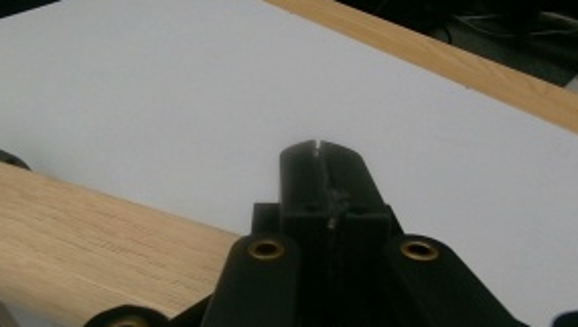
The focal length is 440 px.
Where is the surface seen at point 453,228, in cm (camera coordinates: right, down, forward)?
(9.7, 3.8, 26.4)

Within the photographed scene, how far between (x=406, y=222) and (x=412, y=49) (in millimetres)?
257

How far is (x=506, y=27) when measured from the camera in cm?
182.0

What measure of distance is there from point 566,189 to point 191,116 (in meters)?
0.264

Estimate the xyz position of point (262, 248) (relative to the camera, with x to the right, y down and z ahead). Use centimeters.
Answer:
(-0.4, 1.4, 7.2)

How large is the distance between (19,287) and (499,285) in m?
0.225

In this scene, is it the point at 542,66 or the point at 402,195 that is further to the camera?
the point at 542,66

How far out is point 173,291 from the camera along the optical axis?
8.2 centimetres

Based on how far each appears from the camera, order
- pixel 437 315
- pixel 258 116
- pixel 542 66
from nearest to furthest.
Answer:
pixel 437 315
pixel 258 116
pixel 542 66

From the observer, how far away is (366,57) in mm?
409

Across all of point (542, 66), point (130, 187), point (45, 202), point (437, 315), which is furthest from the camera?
point (542, 66)

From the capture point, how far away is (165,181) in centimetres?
28.4

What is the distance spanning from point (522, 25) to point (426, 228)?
171.2cm

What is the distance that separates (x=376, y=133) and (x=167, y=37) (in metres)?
0.231

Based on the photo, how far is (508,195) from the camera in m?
0.285

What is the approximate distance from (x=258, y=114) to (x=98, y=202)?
9.39 inches

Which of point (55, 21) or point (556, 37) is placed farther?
point (556, 37)

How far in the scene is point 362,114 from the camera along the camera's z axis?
34.4cm

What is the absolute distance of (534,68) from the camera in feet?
5.264

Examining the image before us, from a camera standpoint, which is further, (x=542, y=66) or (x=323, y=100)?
(x=542, y=66)

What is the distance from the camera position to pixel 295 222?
7.7cm

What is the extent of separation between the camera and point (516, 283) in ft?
0.781

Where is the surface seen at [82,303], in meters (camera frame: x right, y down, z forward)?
(-0.045, 0.031, 0.095)
